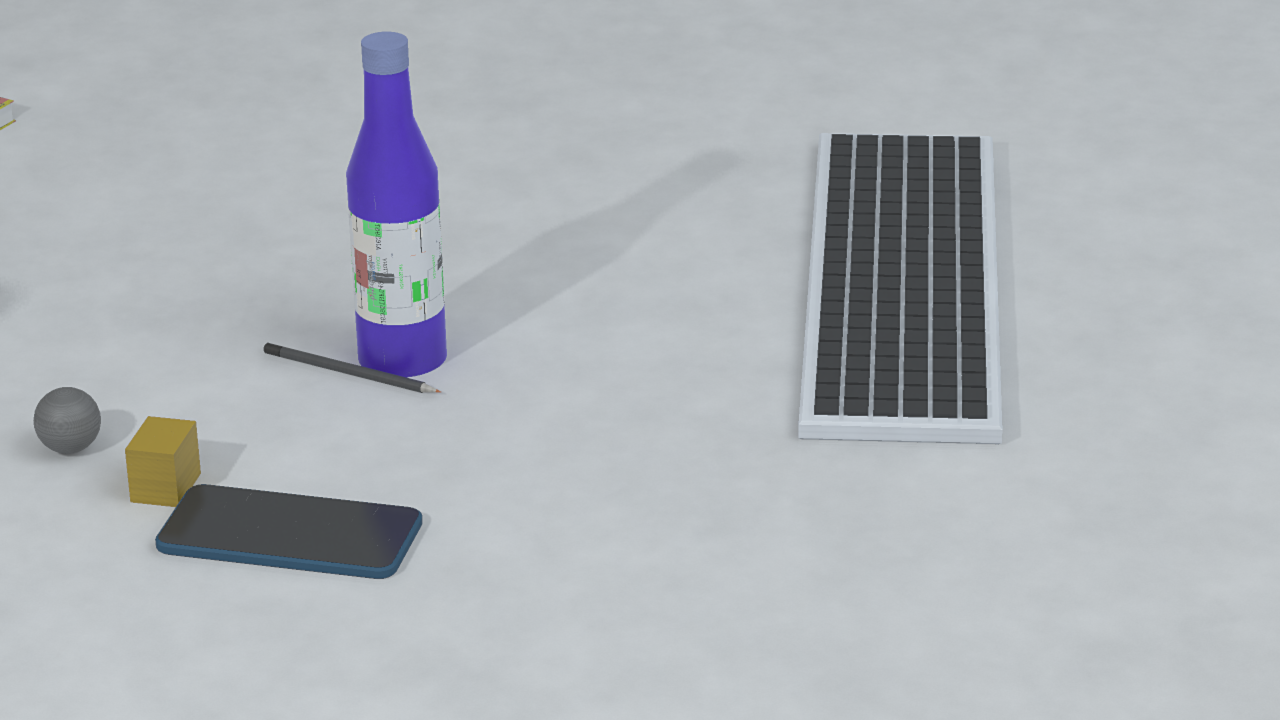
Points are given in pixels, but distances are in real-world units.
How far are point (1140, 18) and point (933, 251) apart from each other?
1.588 feet

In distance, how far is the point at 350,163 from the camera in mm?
2185

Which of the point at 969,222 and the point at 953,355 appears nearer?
the point at 953,355

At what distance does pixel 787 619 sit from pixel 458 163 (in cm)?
66.1

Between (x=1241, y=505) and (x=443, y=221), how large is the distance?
65.6 cm

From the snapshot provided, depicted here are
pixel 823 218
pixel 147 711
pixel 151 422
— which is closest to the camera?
pixel 147 711

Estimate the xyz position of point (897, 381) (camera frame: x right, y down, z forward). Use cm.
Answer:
(16.8, 1.4, 218.5)

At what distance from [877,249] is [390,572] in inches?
19.94

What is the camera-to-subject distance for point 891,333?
7.356 ft

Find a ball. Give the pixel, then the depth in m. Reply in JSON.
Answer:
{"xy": [67, 420], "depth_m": 2.128}

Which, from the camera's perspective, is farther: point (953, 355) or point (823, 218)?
point (823, 218)

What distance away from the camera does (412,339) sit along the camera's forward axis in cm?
222.2

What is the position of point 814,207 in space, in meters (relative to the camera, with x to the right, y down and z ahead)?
(0.126, -0.110, 2.418)

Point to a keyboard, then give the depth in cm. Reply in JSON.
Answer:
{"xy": [903, 292], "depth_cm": 229.9}

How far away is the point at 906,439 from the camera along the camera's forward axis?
2148 mm

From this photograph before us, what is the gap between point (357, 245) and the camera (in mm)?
2199

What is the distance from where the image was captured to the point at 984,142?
2.504m

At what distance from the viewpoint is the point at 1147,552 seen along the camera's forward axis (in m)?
2.032

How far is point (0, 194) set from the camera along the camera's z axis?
2486mm
